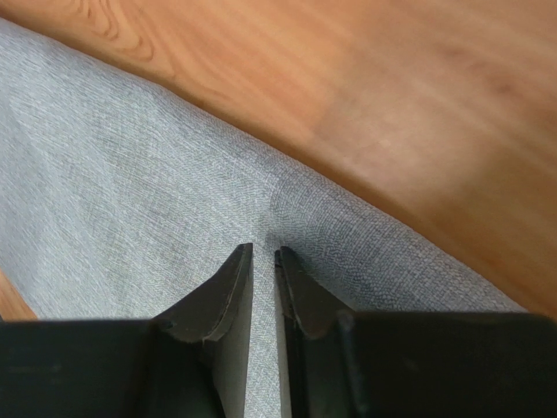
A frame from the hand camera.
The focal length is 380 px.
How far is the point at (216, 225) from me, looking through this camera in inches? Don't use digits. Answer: Seven inches.
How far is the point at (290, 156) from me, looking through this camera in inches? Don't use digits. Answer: Six inches.
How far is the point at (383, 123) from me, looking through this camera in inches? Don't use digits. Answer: Five inches.
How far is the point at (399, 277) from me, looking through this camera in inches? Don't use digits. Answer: Five inches.
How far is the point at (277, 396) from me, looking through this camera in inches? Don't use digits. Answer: Seven inches.
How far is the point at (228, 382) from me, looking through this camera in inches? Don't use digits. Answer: Three inches.
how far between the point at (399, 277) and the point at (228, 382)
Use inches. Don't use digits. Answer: Three inches.
